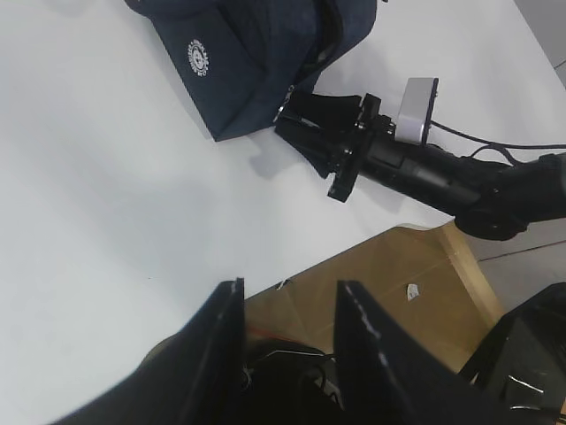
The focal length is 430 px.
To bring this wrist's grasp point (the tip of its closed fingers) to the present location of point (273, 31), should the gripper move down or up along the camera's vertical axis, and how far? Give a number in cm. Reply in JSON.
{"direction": "up", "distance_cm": 16.3}

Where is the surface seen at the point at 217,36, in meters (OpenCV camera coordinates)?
(-0.056, -0.140, 0.379)

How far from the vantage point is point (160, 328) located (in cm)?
41.9

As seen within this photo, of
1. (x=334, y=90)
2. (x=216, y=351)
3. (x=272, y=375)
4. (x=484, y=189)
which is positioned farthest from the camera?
(x=272, y=375)

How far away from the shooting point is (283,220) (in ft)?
1.615

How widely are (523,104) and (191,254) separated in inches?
22.49

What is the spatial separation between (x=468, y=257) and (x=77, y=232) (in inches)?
54.22

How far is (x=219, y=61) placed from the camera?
1.303 feet

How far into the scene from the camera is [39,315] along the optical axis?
15.22 inches

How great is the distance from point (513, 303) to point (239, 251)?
128.3 centimetres

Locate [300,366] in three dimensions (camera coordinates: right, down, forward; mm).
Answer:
(43, 423, 1103)

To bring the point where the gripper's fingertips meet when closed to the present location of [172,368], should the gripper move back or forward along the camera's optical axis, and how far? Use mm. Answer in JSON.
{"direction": "back", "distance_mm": 45}

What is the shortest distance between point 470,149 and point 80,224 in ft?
1.700

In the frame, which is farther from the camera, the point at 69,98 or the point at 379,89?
the point at 379,89

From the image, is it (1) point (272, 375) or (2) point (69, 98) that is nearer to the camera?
(2) point (69, 98)

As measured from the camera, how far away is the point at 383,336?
0.286ft

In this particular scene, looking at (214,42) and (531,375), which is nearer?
(214,42)

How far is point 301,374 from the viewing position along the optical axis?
106.2cm

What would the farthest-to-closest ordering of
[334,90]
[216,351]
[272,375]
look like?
1. [272,375]
2. [334,90]
3. [216,351]

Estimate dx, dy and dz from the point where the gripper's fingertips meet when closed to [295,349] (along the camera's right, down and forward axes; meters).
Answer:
(0.033, 0.383, 1.080)

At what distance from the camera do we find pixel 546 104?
713mm

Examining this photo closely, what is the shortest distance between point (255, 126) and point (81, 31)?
0.693 ft

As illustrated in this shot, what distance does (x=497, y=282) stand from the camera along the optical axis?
1.457m

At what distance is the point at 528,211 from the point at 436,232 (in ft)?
4.164

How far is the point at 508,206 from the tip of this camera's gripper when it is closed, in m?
0.288

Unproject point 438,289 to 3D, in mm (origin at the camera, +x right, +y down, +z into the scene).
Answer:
(525, 311, 1482)

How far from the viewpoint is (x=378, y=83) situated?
1.953 ft
